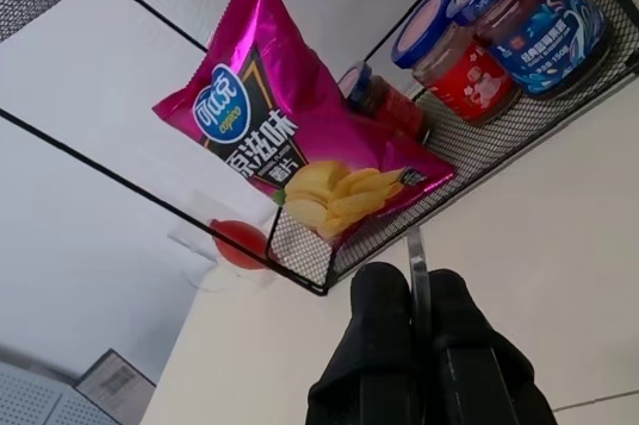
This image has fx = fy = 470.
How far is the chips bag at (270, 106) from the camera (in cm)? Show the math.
Actual span ≈ 16.6 cm
Edge pixels: (211, 44), (374, 213)
Span in the image = sqrt((374 - 211)^2 + (213 - 44)^2) = 235 px
Distance from the camera = focal length * actual span / span in the image = 470 * 16.6 / 235 = 33.2 cm
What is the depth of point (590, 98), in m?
0.26
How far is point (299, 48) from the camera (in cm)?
30.5
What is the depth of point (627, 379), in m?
0.17
